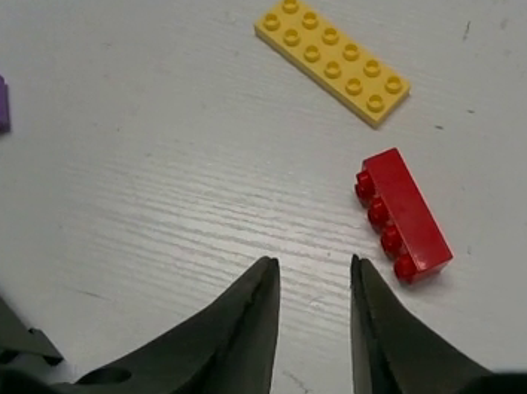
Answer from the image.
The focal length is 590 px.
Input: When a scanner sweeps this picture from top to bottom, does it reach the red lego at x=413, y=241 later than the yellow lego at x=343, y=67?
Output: yes
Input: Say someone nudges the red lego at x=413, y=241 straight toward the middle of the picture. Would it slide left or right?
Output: left
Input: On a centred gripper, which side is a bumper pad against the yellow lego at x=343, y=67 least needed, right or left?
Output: left
